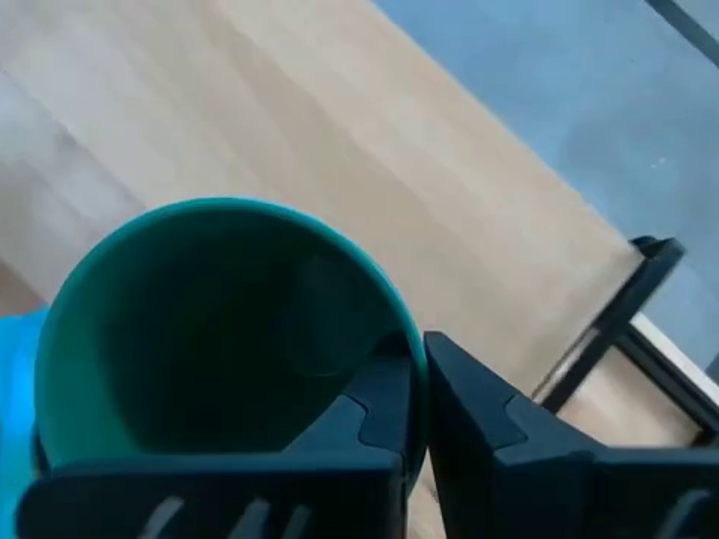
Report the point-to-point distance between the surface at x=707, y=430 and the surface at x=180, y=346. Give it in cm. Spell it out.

forty-nine centimetres

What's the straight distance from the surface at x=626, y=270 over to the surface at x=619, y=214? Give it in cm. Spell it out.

one hundred twenty-three centimetres

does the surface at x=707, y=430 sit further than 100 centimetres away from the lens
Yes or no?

no

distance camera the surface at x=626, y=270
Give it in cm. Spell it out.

thirty centimetres

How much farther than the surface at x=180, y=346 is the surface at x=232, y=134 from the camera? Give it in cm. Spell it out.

sixteen centimetres

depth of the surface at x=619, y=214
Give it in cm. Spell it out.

one hundred thirty-seven centimetres

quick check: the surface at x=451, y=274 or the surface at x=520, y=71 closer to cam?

the surface at x=451, y=274

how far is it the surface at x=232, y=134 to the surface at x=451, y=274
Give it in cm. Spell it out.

sixteen centimetres

